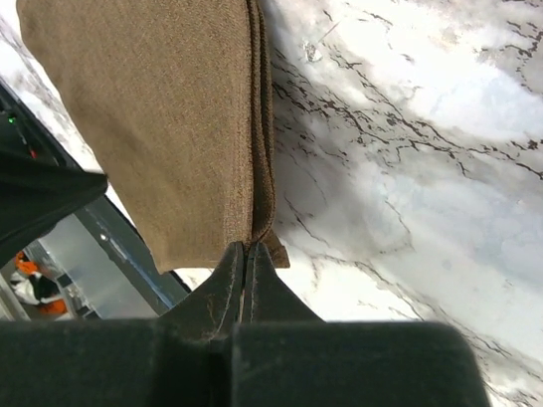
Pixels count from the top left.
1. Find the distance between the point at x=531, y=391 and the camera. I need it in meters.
~0.157 m
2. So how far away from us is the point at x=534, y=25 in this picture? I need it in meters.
~0.101 m
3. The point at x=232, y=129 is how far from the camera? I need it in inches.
~7.7 in
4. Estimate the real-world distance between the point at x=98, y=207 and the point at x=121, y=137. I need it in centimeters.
~19.7 cm
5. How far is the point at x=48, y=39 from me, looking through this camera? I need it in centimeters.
~29.3 cm
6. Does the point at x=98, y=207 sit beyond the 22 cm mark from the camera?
yes
